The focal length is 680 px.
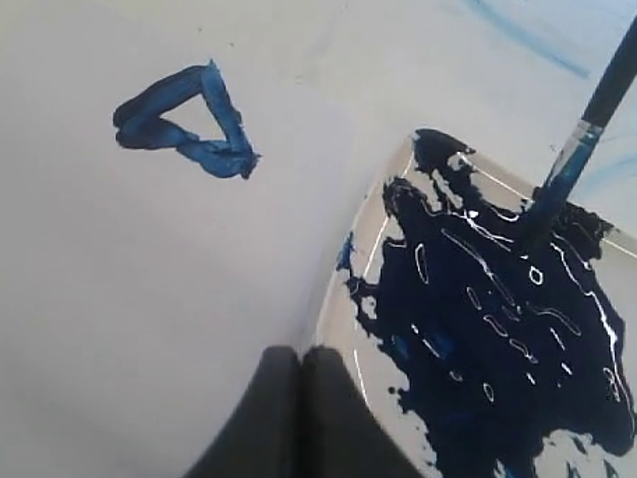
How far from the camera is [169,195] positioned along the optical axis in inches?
14.92

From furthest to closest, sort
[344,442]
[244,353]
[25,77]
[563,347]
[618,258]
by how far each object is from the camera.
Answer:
[618,258] > [563,347] > [25,77] > [244,353] > [344,442]

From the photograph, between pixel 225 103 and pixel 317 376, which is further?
pixel 225 103

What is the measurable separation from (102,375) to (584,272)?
0.306 meters

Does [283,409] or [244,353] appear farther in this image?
[244,353]

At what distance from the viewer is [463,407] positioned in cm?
37.7

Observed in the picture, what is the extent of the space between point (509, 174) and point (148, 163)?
0.234m

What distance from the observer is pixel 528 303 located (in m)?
0.427

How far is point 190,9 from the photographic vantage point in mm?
454

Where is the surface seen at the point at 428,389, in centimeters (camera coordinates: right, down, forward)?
(5.9, 8.0, 37.4)

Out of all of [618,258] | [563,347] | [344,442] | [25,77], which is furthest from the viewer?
[618,258]

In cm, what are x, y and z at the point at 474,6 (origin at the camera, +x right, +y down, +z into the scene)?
(12.7, -19.0, 56.3)

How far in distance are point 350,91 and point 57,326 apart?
0.248 metres

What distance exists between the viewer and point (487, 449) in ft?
1.215

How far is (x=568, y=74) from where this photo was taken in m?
0.558

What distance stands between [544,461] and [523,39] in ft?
1.112

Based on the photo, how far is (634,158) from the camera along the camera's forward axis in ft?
1.780

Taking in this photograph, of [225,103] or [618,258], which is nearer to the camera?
[225,103]

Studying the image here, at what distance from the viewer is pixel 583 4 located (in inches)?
24.27

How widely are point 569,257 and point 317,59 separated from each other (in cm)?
21.3

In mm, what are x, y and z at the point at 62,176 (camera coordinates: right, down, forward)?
(-138, -34, 364)

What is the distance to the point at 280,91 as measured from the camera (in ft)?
1.458

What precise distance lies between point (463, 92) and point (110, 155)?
0.866ft
